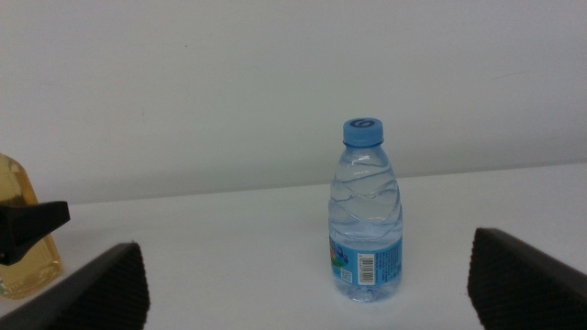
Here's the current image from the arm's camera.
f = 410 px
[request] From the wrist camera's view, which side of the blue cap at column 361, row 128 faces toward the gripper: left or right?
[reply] left
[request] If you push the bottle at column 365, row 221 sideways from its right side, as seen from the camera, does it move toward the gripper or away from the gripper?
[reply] toward the gripper
